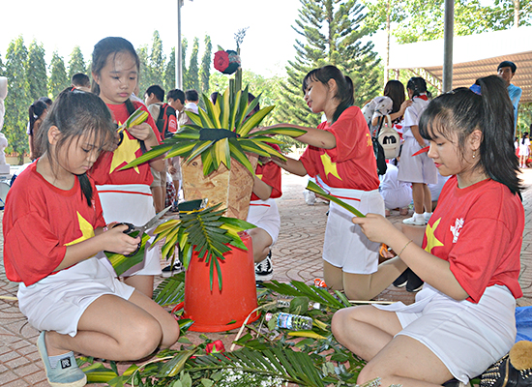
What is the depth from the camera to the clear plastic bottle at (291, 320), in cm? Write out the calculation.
Edge pixels: (264, 317), (312, 325)
Real size parallel to the image plane ≈ 26.3 cm
Size in pixels = √((312 − 264)² + (325 − 317)²) = 49 px
Focal length ≈ 440 px
Distance from the camera = focal length × real size / size in pixels = 440 × 26.3 / 49 = 236.2 cm
